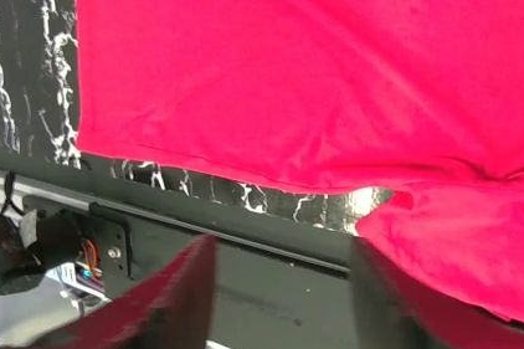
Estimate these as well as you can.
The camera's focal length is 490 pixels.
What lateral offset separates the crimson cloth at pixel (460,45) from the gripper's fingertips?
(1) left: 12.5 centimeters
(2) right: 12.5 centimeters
(2)
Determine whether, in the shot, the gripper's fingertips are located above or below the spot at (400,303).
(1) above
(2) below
(1)
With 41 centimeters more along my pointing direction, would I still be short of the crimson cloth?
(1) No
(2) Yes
(1)
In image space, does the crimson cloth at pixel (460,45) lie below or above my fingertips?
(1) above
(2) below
(1)
